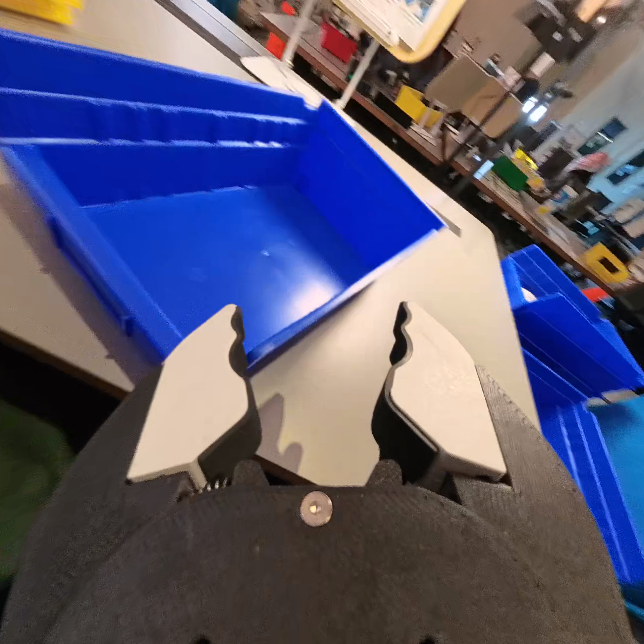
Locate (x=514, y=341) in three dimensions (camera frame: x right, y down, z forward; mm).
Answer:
(328, 33, 462)

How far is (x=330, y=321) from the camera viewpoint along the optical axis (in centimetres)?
28.6

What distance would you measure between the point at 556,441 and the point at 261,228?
2.165 feet

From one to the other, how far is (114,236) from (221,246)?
0.275 feet

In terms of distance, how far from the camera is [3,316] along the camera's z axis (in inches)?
6.32

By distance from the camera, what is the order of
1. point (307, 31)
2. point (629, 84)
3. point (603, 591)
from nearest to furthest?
point (603, 591)
point (307, 31)
point (629, 84)

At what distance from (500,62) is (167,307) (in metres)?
6.631

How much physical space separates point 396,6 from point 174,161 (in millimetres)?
544

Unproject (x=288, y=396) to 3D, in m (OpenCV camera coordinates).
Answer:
(-0.027, 0.061, 0.221)

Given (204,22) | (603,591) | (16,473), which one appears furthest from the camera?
(204,22)

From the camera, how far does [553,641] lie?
0.120ft

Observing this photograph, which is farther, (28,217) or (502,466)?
(28,217)

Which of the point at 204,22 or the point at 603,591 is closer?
the point at 603,591

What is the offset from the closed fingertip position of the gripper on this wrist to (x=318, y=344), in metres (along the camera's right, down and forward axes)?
(-0.002, 0.031, 0.118)

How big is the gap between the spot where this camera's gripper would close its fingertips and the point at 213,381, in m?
0.075

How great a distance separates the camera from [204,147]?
255 mm

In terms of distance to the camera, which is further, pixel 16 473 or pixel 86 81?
pixel 16 473

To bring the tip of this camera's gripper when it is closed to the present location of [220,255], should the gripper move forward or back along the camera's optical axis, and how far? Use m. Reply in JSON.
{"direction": "forward", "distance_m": 0.114}

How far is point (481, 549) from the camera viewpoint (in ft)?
0.147

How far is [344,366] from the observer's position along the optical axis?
264 millimetres

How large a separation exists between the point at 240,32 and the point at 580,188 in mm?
3733

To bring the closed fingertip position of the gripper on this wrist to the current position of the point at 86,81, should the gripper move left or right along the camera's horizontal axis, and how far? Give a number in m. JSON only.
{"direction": "left", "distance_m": 0.149}

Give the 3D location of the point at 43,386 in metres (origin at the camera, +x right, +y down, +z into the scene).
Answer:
(-0.236, 0.054, 0.229)

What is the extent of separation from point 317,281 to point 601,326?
77.8 cm

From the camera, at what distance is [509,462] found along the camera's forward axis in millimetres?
61

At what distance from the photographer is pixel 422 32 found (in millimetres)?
488

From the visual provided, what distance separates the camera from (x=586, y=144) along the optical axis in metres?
4.800
